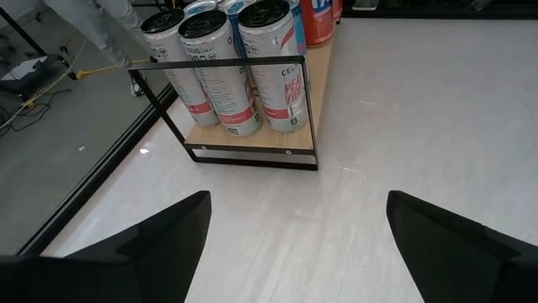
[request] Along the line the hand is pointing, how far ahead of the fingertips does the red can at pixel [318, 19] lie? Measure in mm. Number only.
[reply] 391
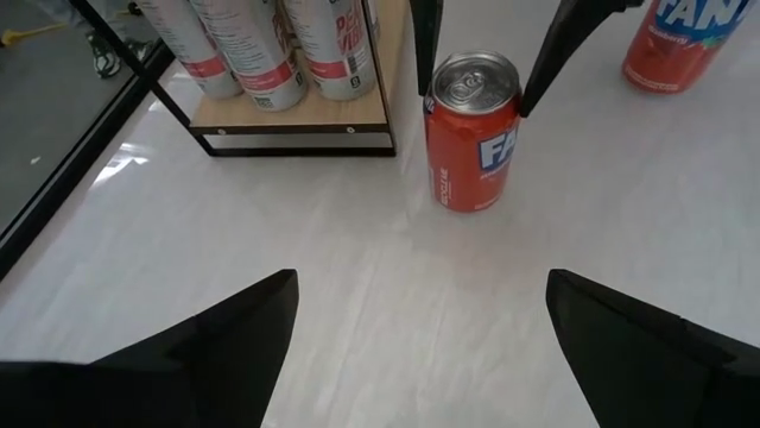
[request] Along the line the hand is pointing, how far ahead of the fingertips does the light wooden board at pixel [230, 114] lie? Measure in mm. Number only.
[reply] 277
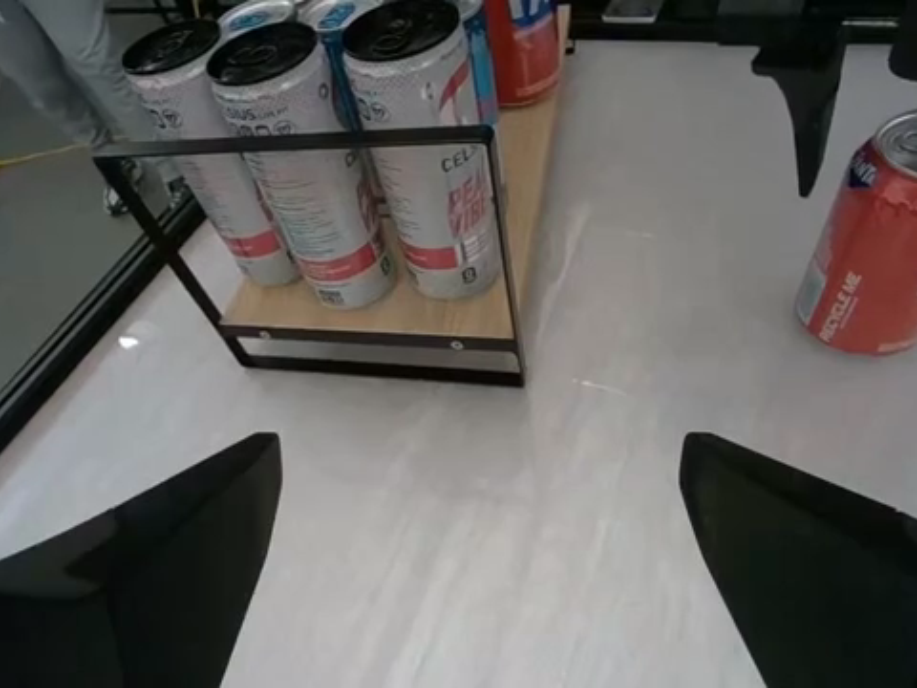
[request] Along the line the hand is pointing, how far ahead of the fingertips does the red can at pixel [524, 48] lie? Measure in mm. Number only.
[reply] 393
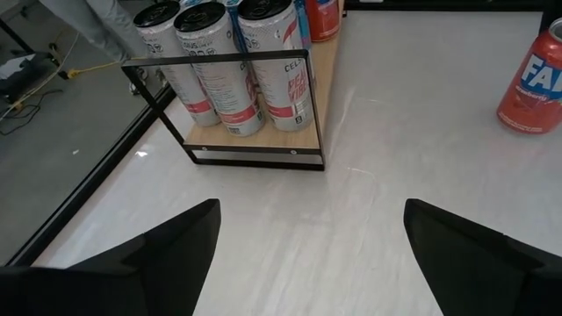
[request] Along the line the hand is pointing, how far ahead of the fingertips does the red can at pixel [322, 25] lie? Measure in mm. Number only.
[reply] 399
